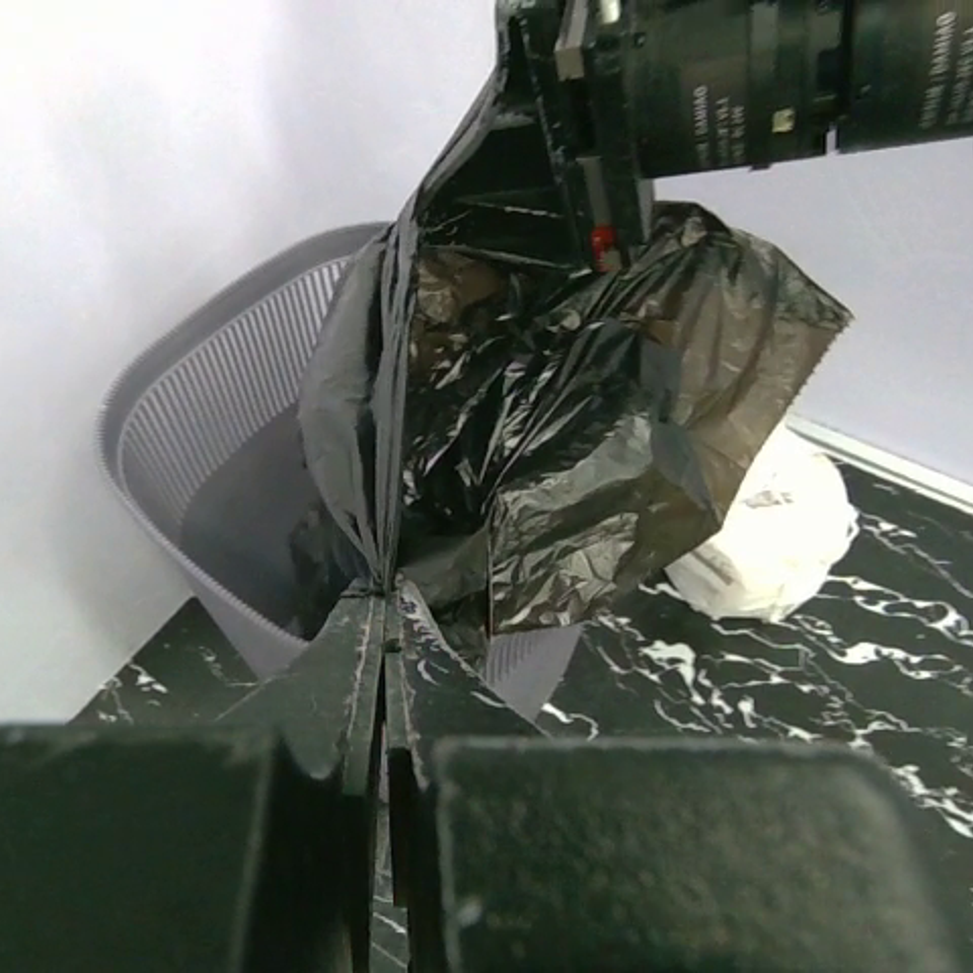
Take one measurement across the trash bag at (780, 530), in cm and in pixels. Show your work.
Actual span ≈ 14.3 cm
Endpoints: (713, 617), (832, 465)
Span in the image = √((832 - 713)² + (617 - 465)²) = 193 px
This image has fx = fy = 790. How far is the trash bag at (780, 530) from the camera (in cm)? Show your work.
Distance from the camera = focal length × actual span / span in the image = 790 × 14.3 / 193 = 58.5 cm
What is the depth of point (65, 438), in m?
0.49
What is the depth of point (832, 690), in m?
0.58
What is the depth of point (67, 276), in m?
0.44
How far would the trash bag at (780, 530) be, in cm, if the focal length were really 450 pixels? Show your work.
Distance from the camera = focal length × actual span / span in the image = 450 × 14.3 / 193 = 33.3 cm
